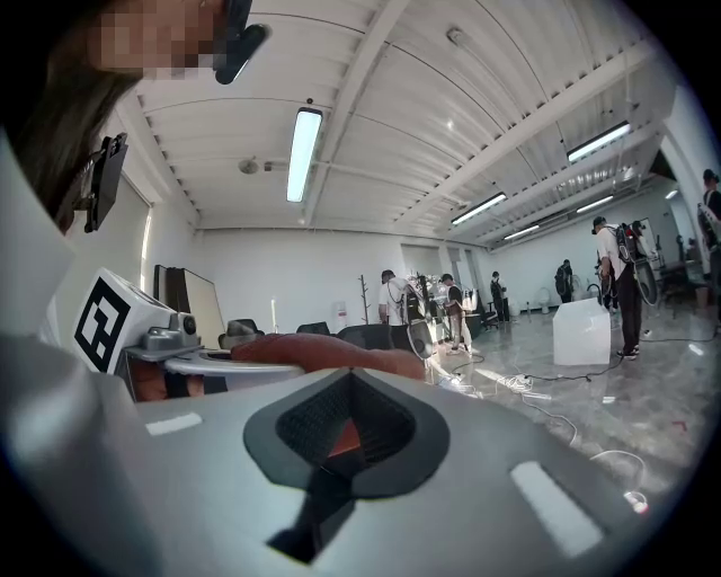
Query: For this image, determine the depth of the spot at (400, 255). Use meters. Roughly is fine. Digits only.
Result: 3.8
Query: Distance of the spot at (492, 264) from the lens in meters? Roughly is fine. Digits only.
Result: 4.7
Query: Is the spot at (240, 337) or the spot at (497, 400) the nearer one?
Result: spot at (497, 400)
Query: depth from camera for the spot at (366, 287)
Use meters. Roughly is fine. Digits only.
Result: 3.3
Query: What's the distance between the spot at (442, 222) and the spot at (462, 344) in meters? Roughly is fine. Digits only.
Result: 2.9
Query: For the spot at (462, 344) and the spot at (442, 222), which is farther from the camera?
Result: spot at (442, 222)
